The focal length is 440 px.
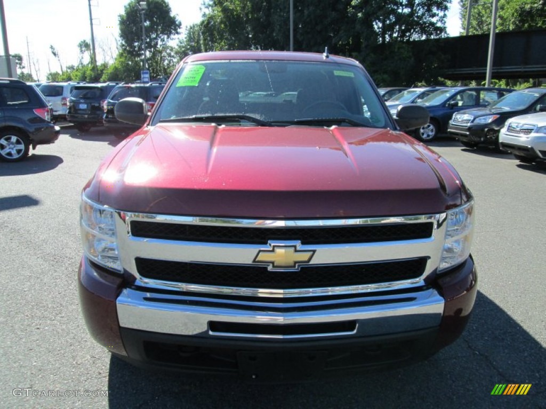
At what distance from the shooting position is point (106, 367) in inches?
105

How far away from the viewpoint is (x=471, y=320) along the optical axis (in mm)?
3260

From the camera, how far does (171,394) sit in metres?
2.42

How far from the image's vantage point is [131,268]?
199 cm

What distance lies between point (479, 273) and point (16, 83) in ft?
33.8

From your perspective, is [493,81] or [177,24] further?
[177,24]

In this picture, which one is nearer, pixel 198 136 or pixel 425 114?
pixel 198 136

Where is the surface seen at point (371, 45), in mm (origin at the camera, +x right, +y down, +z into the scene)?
(6107, -9914, 27156)

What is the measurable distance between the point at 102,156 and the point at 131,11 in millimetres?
57782

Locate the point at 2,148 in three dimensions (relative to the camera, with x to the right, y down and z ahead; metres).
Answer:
(-6.06, -1.26, 9.81)

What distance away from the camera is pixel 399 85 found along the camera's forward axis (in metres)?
28.0

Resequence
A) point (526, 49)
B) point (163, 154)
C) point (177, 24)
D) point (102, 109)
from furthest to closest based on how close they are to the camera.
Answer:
point (177, 24), point (526, 49), point (102, 109), point (163, 154)

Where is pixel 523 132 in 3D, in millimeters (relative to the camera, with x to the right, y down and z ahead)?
(5406, -1549, 9445)

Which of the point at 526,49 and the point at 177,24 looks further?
the point at 177,24

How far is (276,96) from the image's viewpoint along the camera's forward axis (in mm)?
3271

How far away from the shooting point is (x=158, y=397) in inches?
94.4

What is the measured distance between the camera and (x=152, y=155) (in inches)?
90.0

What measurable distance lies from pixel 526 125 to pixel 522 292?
706cm

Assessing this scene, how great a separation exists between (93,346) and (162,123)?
5.16 feet

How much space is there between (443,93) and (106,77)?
50990 millimetres

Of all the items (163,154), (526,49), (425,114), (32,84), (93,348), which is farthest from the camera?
(526,49)

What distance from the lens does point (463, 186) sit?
225cm

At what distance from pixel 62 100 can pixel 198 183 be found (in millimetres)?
18538
